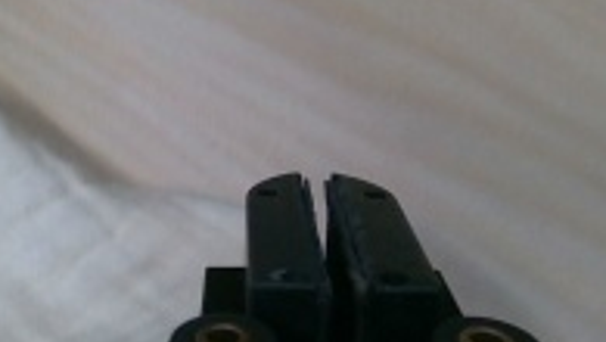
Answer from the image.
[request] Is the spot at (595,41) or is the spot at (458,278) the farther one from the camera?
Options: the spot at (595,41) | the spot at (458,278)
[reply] the spot at (595,41)
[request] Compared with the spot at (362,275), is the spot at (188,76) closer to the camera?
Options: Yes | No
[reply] No
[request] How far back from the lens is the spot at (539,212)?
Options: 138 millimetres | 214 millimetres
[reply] 138 millimetres
